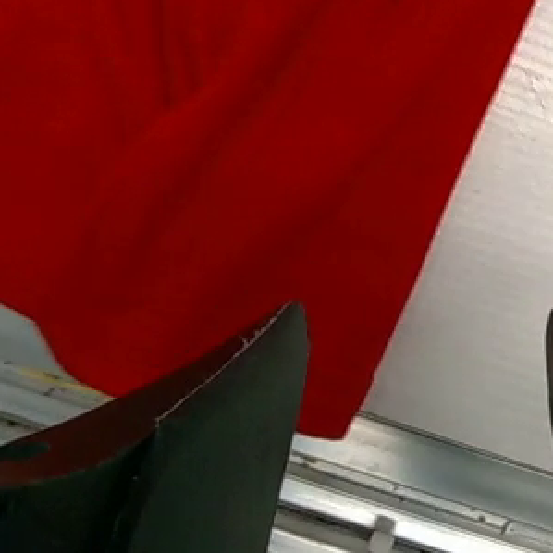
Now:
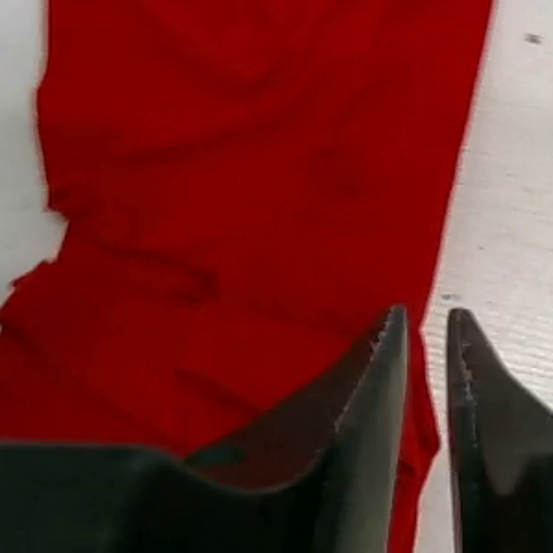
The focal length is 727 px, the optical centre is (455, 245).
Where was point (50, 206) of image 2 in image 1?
out of view
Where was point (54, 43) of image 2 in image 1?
out of view
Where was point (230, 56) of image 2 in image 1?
out of view
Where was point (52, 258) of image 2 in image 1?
out of view
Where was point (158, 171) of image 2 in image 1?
out of view
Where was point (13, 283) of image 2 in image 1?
out of view
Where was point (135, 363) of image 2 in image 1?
out of view
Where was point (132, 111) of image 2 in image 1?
out of view
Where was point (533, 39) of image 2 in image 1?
out of view
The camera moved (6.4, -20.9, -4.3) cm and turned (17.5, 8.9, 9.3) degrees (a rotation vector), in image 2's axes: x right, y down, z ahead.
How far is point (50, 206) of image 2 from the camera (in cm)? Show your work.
Match in image 1: out of view, so can't triangulate
Depth by eye ≈ 31.7 cm
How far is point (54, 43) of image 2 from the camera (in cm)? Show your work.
Match in image 1: out of view, so can't triangulate
Depth by eye ≈ 33.3 cm
